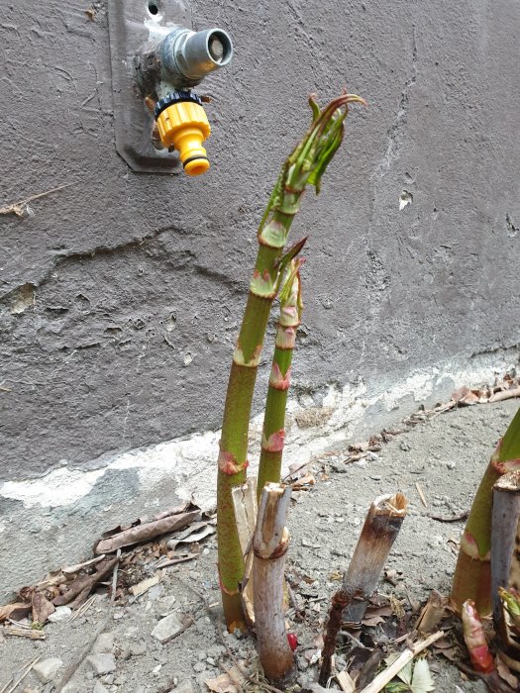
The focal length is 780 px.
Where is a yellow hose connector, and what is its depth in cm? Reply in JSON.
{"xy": [185, 134], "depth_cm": 54.8}
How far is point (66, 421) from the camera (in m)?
0.639
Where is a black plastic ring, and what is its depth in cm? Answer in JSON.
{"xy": [175, 100], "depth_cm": 55.1}
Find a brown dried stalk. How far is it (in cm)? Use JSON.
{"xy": [272, 582], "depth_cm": 47.6}
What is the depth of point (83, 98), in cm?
59.5
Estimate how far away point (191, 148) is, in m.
0.545
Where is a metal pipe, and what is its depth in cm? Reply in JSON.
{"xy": [193, 54], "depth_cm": 53.8}
